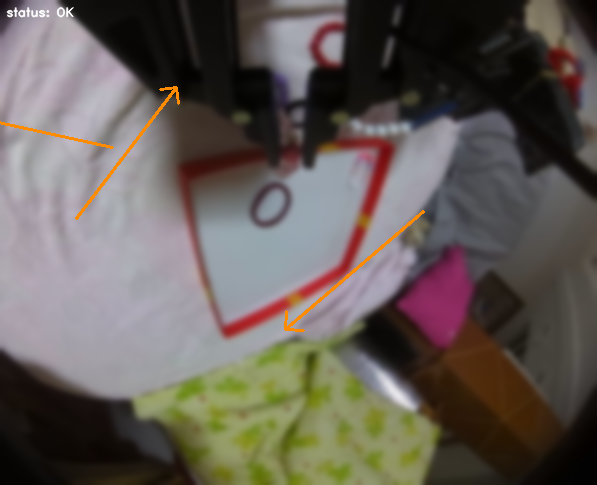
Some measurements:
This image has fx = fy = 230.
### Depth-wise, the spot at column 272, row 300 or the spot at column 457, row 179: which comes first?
The spot at column 272, row 300.

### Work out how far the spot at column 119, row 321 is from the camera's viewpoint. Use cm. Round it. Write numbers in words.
Twenty-one centimetres.

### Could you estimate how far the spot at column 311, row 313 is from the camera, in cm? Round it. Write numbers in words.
Fifty-six centimetres.

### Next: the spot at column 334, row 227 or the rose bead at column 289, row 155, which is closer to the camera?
The rose bead at column 289, row 155.

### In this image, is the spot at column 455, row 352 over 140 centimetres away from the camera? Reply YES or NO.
NO.

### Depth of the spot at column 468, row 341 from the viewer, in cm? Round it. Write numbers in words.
Seventy-six centimetres.

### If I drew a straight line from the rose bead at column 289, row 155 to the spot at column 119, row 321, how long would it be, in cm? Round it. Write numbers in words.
Twenty-eight centimetres.

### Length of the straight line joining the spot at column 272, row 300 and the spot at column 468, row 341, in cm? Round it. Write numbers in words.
One hundred eight centimetres.

